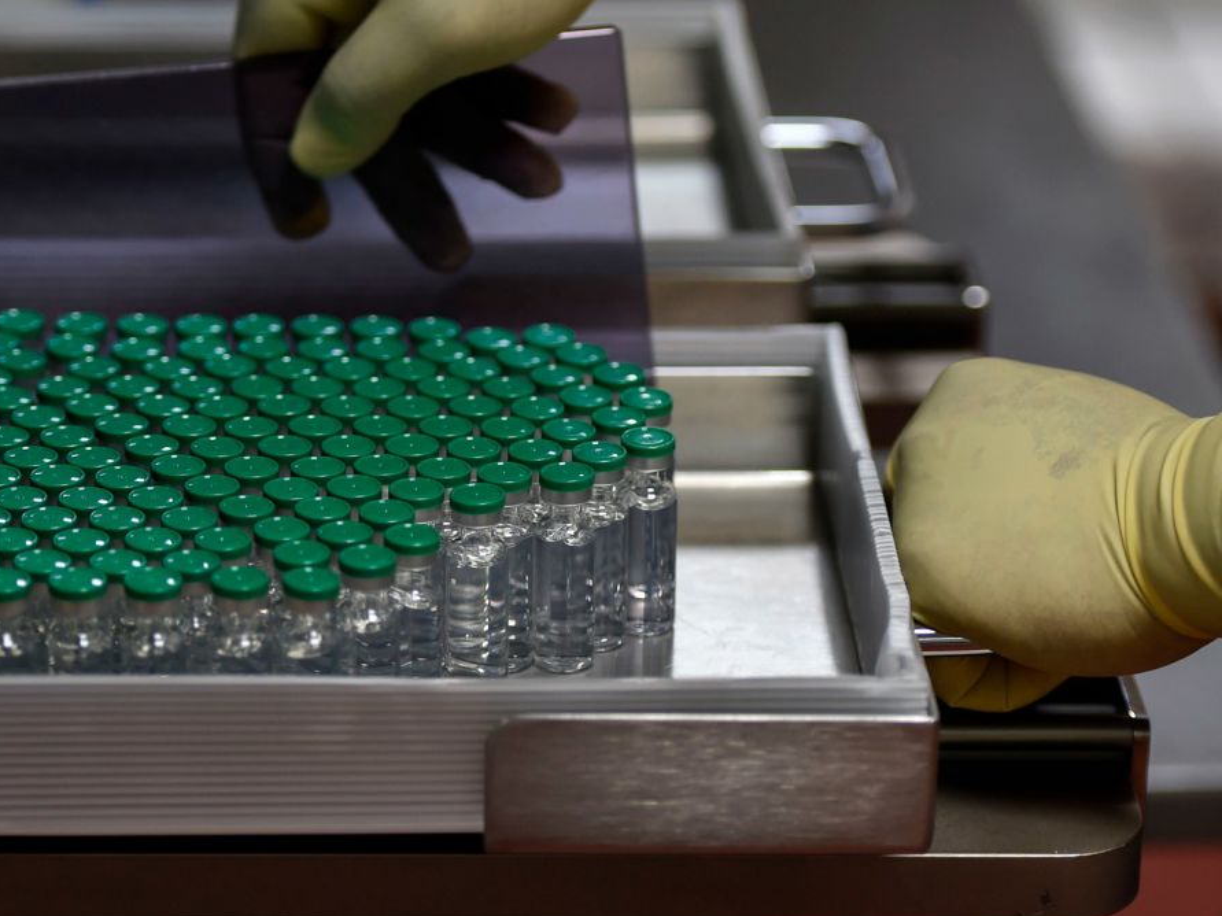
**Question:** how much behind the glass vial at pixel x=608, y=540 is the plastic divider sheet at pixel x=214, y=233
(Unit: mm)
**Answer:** 103 mm

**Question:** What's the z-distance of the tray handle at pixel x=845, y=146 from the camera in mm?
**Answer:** 919 mm

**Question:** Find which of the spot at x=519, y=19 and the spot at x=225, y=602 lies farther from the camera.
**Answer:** The spot at x=519, y=19

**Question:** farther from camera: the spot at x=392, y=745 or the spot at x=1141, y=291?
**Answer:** The spot at x=1141, y=291

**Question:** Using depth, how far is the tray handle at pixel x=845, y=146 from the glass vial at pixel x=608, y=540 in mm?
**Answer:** 313 mm

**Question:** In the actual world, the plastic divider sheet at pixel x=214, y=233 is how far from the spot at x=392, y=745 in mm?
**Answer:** 203 mm

